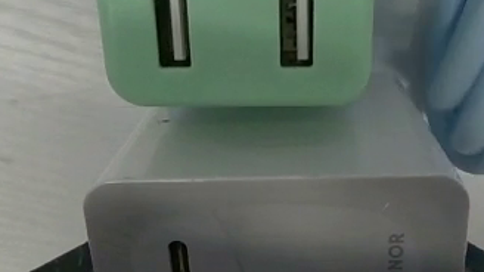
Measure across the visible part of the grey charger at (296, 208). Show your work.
True size ≈ 5.6 cm
Endpoints: (86, 212), (468, 205)
Apparent size = √((468 - 86)² + (212 - 205)²) = 382 px
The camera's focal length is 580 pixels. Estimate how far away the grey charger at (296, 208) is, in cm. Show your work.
Depth = focal length × true size / apparent size = 580 × 5.6 / 382 = 8.5 cm
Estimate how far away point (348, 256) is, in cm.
8.7
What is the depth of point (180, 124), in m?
0.11
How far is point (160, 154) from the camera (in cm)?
9.3
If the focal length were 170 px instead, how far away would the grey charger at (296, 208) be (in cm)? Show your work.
Depth = focal length × true size / apparent size = 170 × 5.6 / 382 = 2.5 cm
